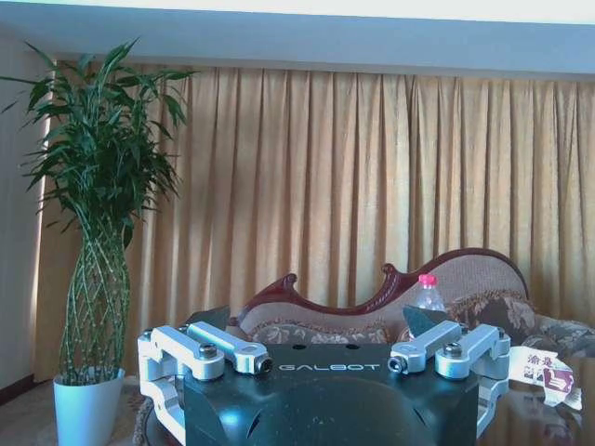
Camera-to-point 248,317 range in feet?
6.6 feet.
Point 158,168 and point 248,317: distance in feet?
3.1 feet.
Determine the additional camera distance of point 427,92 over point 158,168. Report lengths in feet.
2.3 feet.
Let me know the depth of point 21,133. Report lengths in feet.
7.8 feet.
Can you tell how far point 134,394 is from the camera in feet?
7.9 feet.
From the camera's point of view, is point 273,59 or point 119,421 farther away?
Point 273,59.
